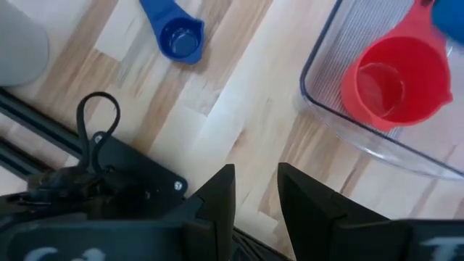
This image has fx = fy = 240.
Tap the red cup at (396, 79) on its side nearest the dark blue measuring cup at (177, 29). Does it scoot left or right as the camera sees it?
right
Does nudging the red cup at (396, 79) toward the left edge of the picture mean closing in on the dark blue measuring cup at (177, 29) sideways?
yes
